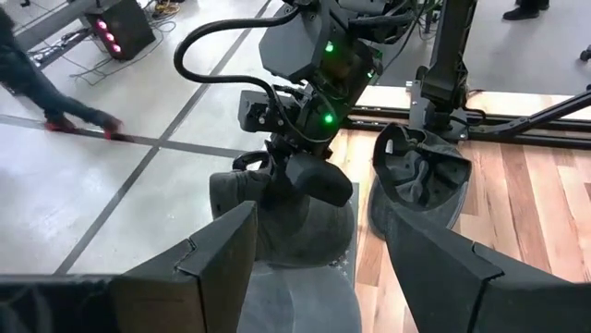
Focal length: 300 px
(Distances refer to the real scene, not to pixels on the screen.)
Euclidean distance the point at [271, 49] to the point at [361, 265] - 16.4 inches.
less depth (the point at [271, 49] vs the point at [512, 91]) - The point at [271, 49].
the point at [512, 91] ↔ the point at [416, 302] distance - 96.9 inches.
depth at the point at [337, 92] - 11.7 inches.
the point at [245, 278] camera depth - 3.6 inches.
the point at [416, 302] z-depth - 3.3 inches.
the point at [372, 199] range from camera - 24.1 inches.
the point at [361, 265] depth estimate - 21.4 inches.
